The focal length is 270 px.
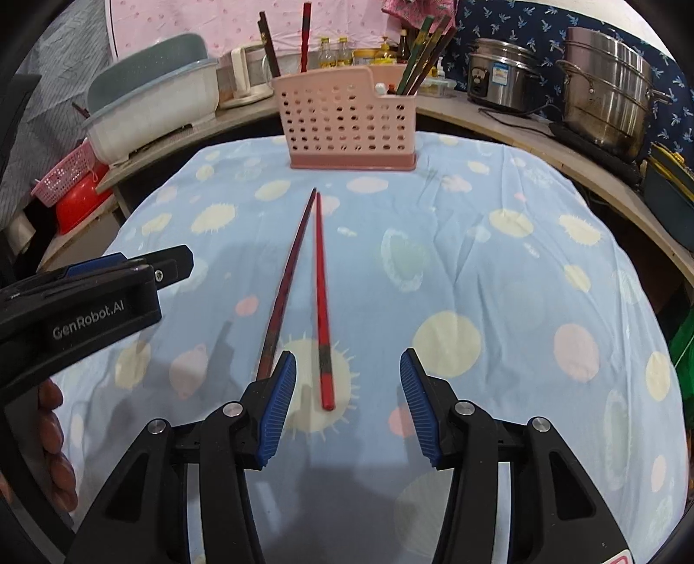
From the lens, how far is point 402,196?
28.5cm

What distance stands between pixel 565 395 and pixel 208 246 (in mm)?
341

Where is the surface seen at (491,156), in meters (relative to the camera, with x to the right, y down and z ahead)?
(0.234, -0.222, 0.355)

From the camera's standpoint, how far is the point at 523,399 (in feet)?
0.427

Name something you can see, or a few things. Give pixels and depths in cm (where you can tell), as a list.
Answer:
- pink perforated holder (347, 126): 30.0 cm
- rice cooker (499, 74)
- steel pot (607, 87)

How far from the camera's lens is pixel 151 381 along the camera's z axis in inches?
6.00

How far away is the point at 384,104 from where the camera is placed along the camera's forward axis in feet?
0.877

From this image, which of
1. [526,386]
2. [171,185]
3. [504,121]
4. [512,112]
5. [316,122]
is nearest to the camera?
[526,386]

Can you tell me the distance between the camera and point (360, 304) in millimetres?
192

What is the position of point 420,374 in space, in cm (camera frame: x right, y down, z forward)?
(2.8, 3.2, 9.8)

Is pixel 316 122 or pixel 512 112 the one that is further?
pixel 512 112

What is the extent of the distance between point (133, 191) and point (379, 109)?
2.092 feet

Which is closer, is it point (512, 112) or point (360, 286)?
point (360, 286)

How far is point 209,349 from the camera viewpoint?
173mm

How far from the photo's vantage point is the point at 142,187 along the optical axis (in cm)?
50.4

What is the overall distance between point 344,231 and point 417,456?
0.197m

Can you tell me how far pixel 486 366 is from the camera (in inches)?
5.90

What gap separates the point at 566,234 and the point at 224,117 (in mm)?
773
